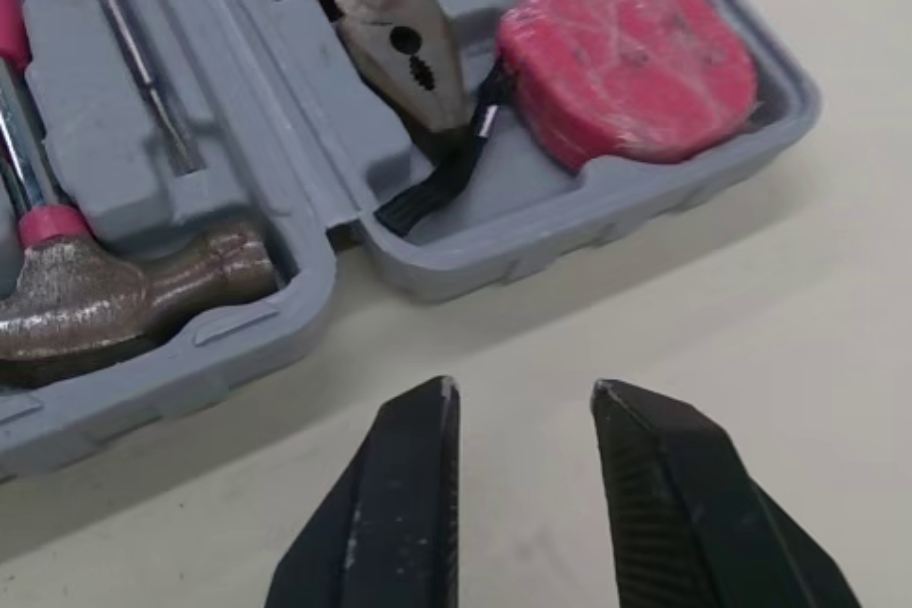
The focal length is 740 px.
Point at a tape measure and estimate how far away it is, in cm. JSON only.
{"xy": [633, 57], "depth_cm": 17.4}
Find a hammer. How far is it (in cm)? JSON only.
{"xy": [76, 312], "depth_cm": 13.0}
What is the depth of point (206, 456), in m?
0.145
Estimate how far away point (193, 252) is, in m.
0.140
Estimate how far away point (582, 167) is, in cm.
17.1
